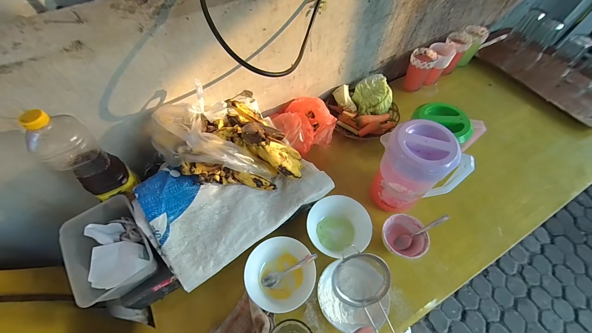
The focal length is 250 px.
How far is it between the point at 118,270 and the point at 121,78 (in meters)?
0.349

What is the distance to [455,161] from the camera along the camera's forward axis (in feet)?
1.550

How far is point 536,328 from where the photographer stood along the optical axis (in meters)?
1.137

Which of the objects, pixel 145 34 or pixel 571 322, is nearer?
pixel 145 34

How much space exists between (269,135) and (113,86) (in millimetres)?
302

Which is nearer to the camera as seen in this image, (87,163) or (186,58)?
(87,163)

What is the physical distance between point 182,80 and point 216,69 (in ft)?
0.244

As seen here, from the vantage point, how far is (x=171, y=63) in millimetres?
478

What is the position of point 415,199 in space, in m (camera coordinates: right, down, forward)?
(0.265, 0.075, 0.557)

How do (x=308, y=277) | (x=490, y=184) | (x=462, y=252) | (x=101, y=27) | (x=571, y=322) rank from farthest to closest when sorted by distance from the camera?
(x=571, y=322)
(x=490, y=184)
(x=462, y=252)
(x=308, y=277)
(x=101, y=27)

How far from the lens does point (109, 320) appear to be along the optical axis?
70.2cm

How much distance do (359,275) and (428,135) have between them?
32.3 cm

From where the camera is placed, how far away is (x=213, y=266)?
44.4 cm

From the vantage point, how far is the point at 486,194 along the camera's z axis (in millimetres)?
655

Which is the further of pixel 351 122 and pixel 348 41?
pixel 351 122

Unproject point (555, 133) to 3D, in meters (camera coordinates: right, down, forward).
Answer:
(0.789, -0.101, 0.761)

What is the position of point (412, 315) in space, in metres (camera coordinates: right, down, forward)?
(0.237, 0.304, 0.510)

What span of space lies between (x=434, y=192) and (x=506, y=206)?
0.251 metres

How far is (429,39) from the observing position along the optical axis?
2.811 ft

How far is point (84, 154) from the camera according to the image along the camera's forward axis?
0.407 metres

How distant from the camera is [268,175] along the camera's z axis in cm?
52.4

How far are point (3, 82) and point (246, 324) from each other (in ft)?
1.860

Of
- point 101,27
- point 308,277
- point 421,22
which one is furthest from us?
point 421,22
